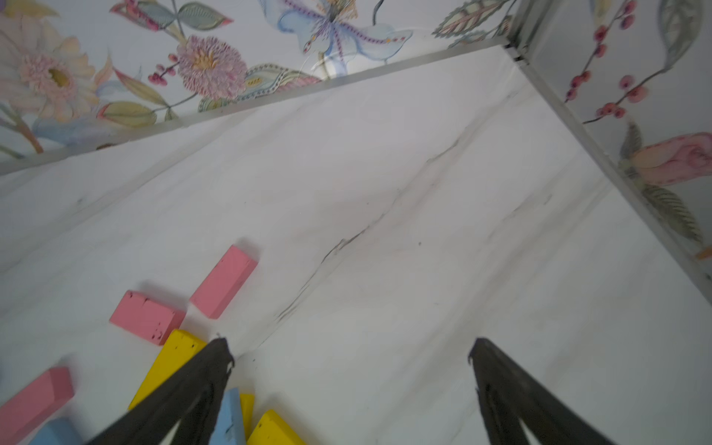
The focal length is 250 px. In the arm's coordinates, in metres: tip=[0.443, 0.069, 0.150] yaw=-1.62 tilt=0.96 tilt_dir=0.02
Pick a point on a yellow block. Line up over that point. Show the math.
Yellow block: at (169, 358)
Spot straight below the gripper: (363, 356)
Error right in the picture: about -0.167 m
Error up in the picture: about -0.004 m
Picture right, in the arm's axes = (cos(yaw), sin(yaw)) = (cos(-1.62), sin(-1.62)) = (-0.049, -0.999)
Picture up, in the arm's axes = (-sin(yaw), cos(yaw)) = (0.999, -0.049)
Move = error right * picture right + error up * picture up = -0.167 * (-0.049, -0.999) + (-0.004) * (0.999, -0.049) = (0.004, 0.167) m
Goal = tip + move = (0.443, 0.069) + (0.004, 0.167) = (0.447, 0.236) m
Length of the move = sqrt(0.004^2 + 0.167^2) = 0.167 m
Lined up already (within 0.02 m)? 0.167 >= 0.02, so no
